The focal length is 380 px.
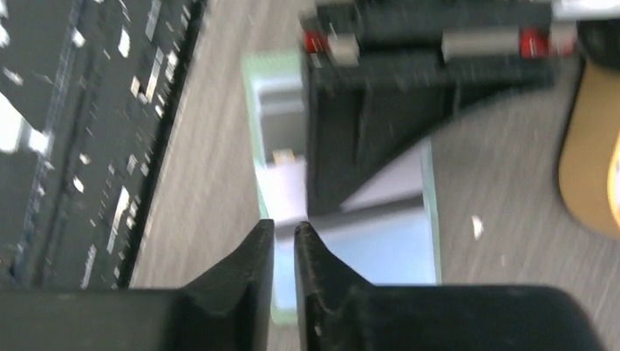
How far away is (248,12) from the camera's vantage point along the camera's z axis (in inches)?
8.44

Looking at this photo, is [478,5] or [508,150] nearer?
[478,5]

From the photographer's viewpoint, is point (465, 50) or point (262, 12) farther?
point (262, 12)

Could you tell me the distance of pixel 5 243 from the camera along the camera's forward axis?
216mm

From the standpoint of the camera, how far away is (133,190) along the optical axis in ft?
0.72

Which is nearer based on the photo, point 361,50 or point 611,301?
point 361,50

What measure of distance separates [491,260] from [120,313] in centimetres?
24.3

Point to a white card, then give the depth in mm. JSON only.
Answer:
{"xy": [287, 188], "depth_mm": 223}

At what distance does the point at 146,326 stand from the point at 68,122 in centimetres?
22.8

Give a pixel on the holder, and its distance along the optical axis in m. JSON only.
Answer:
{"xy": [386, 245], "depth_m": 0.229}

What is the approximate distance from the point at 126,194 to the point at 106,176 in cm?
1.6

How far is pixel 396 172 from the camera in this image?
0.22 metres

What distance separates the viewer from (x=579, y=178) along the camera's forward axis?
206mm

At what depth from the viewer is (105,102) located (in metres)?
0.21

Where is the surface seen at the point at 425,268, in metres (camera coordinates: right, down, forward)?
(0.069, 0.056, 0.230)

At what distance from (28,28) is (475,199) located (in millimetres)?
279

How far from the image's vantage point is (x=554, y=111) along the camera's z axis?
227mm

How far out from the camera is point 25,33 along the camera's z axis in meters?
0.21

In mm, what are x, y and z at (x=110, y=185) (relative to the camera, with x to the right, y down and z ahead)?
(-120, 6, 220)
